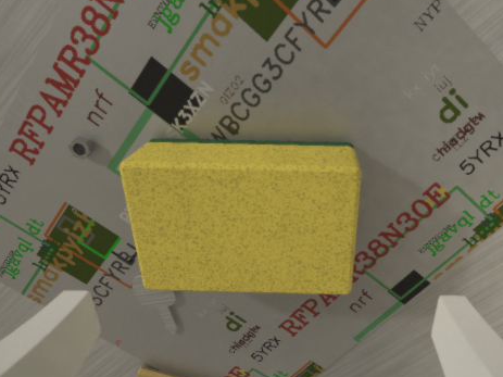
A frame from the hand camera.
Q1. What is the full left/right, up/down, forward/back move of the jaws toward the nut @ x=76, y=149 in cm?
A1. 10.6 cm to the left, then 1.7 cm up, then 10.9 cm forward.

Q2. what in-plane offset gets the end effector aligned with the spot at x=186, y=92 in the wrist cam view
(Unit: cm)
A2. 4.6 cm to the left, then 4.4 cm up.

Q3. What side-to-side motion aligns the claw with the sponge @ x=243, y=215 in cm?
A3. 1.6 cm to the left.

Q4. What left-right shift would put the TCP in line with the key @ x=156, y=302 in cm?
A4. 8.1 cm to the left.

